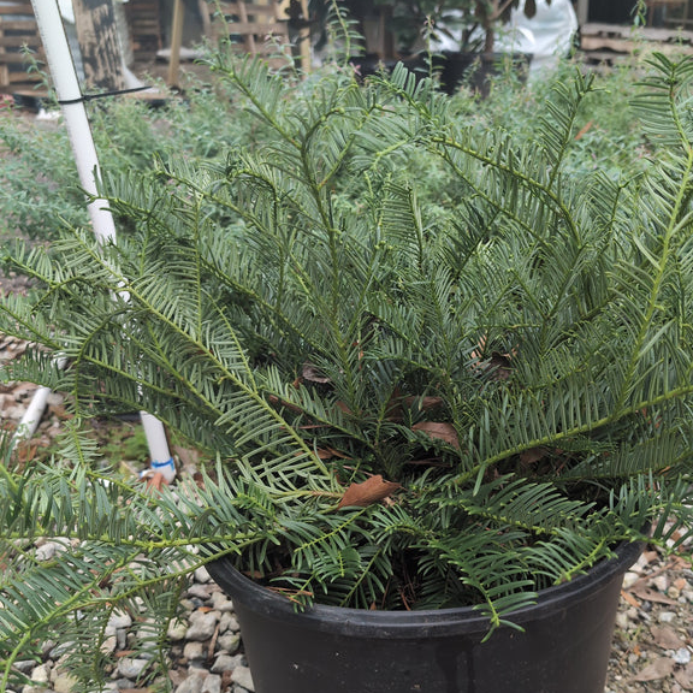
Operator: Sanity check: how long is the pot lip edge really? Use a full sentence.
Robot: The span of the pot lip edge along its longest direction is 9.3 in.
Operator: depth of the pot lip edge
Use a full sentence.
Robot: From where the picture was taken, the pot lip edge is about 28.8 in away.
